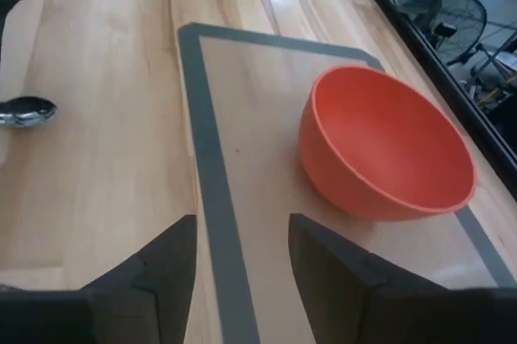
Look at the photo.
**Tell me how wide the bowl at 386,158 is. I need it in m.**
From the image, the width of the bowl at 386,158 is estimated at 0.141 meters.

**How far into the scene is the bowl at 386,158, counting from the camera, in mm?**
The bowl at 386,158 lies at roughly 313 millimeters from the camera.

